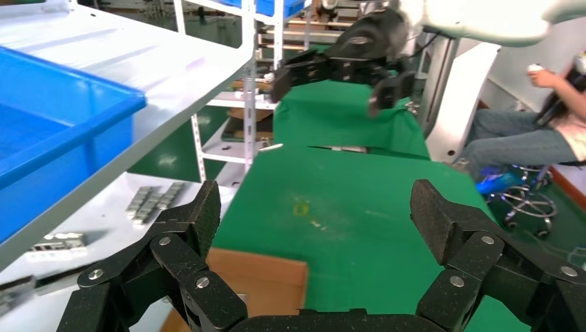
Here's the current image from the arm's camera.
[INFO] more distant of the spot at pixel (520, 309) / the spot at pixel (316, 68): spot at pixel (316, 68)
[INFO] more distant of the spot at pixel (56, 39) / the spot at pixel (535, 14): spot at pixel (56, 39)
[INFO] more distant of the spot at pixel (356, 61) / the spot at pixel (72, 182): spot at pixel (356, 61)
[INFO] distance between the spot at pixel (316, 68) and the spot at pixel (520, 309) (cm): 29
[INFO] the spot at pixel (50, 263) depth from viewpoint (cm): 67
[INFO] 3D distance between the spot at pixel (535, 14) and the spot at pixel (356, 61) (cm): 37
